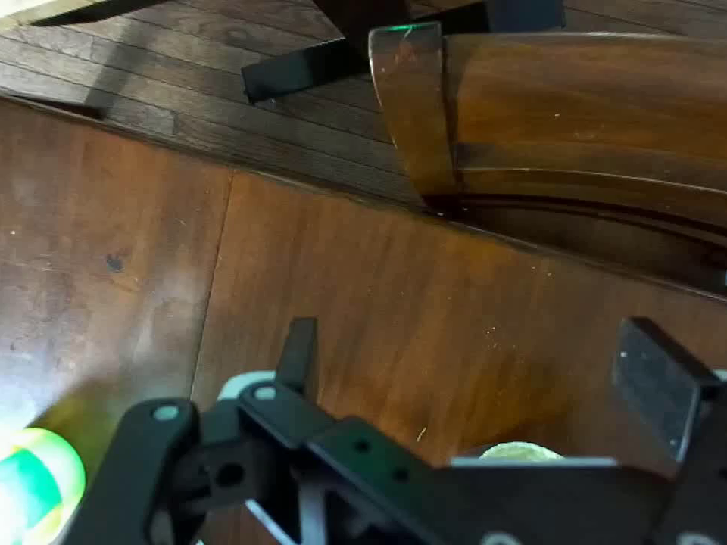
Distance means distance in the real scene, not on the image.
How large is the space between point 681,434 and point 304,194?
383 mm

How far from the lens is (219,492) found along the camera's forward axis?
0.113m

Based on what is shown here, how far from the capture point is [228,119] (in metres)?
1.246

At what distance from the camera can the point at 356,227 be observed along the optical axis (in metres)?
0.472

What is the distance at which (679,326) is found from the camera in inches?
17.32

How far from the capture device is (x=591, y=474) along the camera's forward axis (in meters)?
0.093

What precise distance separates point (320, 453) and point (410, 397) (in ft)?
1.362

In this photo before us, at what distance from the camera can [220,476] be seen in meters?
0.113

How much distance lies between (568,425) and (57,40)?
1.386 m

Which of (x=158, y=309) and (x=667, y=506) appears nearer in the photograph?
(x=667, y=506)

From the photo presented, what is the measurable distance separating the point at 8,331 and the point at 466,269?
45.3cm

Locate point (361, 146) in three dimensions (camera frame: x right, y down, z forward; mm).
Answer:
(-4, -272, 1200)

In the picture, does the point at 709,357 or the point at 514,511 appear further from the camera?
the point at 709,357

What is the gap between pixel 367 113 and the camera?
1.184 m

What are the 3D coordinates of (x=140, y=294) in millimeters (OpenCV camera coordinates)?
(-209, 20, 521)

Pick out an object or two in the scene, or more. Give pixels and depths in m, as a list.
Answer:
- table [361,264]: 0.477 m

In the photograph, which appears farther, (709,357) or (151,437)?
(709,357)

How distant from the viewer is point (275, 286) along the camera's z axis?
0.495 metres
